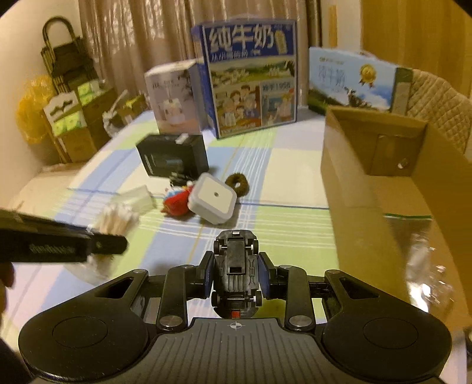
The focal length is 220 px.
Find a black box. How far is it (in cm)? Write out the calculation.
Pixel: (162, 156)
Edges: (172, 134), (172, 172)
Size in pixels = 172 - 134 = 38 px
Physical size ~ 6.9 cm
Depth = focal length * physical size / size in pixels = 220 * 6.9 / 38 = 39.9 cm
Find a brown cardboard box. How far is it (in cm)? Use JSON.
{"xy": [384, 163], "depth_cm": 33.7}
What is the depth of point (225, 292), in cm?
11.9
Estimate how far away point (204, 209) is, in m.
0.296
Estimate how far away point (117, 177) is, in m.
0.450
